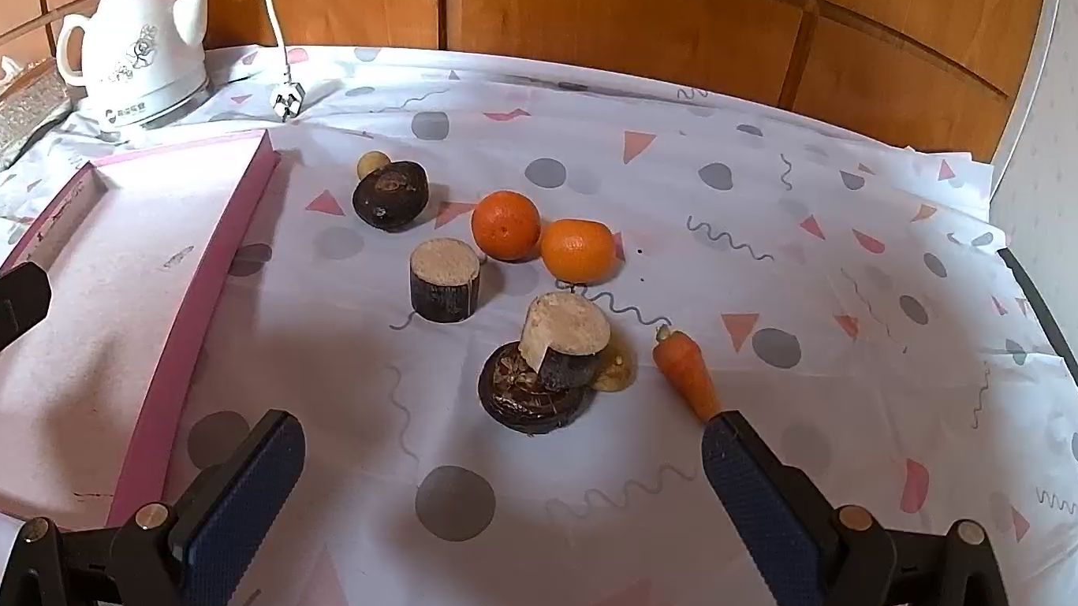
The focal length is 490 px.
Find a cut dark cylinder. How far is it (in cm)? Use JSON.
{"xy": [444, 271], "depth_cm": 23.5}
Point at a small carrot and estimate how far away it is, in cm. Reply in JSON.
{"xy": [680, 360], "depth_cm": 21.3}
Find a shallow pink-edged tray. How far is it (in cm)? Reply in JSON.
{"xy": [138, 239], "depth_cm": 26.4}
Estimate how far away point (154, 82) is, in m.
0.385
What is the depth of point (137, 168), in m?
0.314
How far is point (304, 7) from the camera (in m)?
0.477
